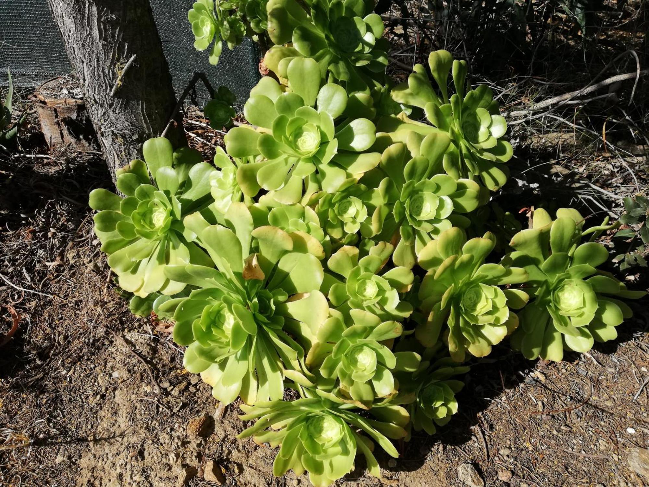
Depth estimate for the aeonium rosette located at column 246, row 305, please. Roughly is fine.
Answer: 82 centimetres.
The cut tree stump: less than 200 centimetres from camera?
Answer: Yes.
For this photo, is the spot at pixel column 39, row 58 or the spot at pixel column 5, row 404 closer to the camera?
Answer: The spot at pixel column 5, row 404.
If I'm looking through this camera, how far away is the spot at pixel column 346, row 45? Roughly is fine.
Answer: 87 centimetres.
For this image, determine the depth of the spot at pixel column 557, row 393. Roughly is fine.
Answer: 100 centimetres.
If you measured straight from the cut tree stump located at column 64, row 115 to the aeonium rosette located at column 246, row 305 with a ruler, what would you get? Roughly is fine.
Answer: 66 centimetres.
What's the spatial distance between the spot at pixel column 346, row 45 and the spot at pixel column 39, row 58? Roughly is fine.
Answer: 97 centimetres.
